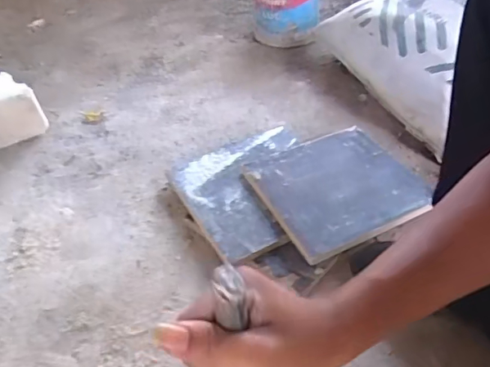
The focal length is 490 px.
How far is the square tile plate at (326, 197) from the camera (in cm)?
85.4
